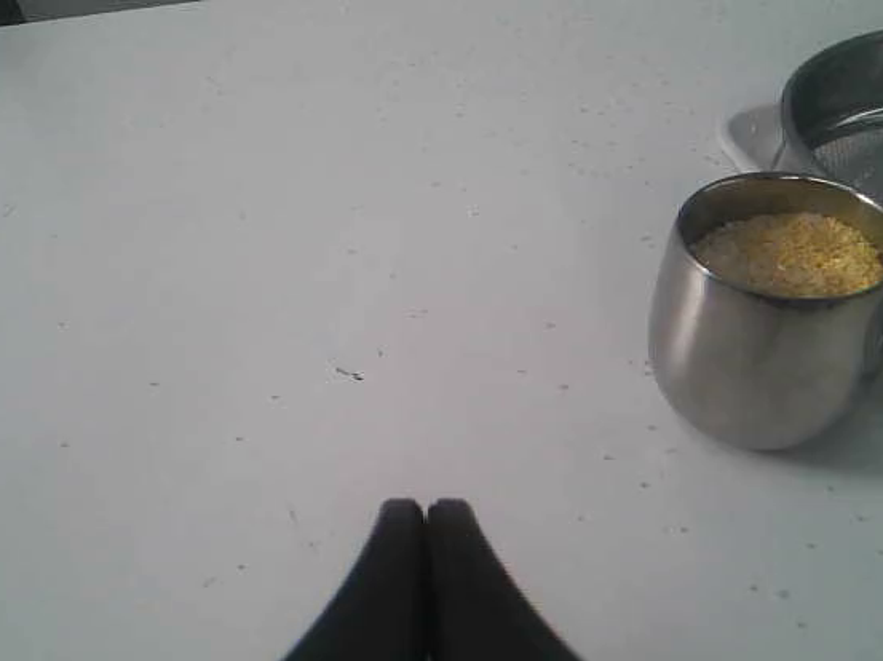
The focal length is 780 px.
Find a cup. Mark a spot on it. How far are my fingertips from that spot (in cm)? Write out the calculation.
Where the fingertips would meet: pixel (423, 557), depth ≈ 12.0 cm
Cup: pixel (760, 368), depth ≈ 23.8 cm
Ahead = object depth − fingertip depth = 23.8 − 12.0 = 11.8 cm
Right of the fingertips ≈ 10.3 cm
Down from the fingertips ≈ -2.6 cm
Total distance = √(ahead² + right² + down²) = √(11.8² + 10.3² + (-2.6)²) = 15.9 cm
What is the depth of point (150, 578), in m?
0.26
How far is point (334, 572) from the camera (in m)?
0.25
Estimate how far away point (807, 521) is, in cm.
24.9
